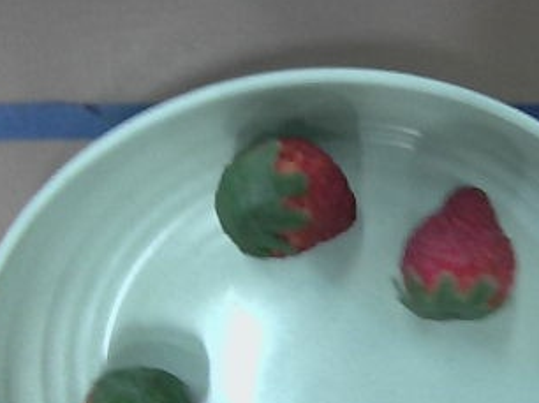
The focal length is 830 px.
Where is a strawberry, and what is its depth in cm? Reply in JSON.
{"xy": [458, 259], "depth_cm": 20.1}
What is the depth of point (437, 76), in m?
0.212
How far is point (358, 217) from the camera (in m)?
0.216
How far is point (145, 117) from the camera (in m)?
0.189
